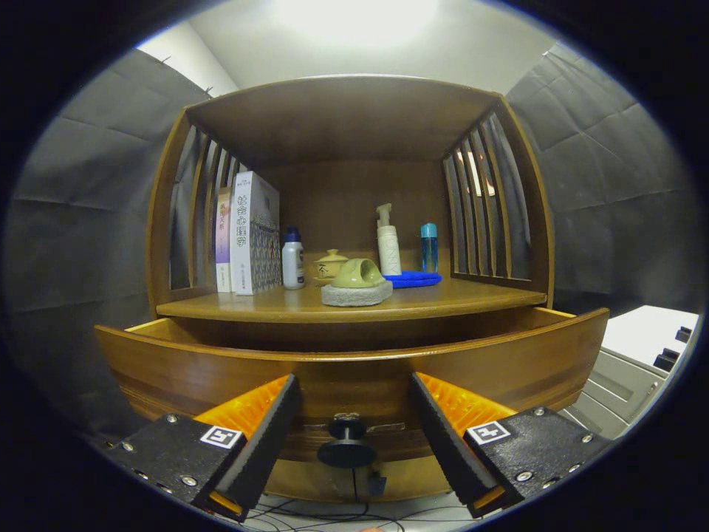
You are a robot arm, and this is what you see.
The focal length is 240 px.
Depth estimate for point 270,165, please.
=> 57.4cm
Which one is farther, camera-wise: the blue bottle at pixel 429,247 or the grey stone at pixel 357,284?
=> the blue bottle
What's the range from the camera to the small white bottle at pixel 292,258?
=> 45.0cm
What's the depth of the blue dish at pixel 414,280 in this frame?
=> 43.4cm
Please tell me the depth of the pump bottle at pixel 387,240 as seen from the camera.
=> 51.2cm
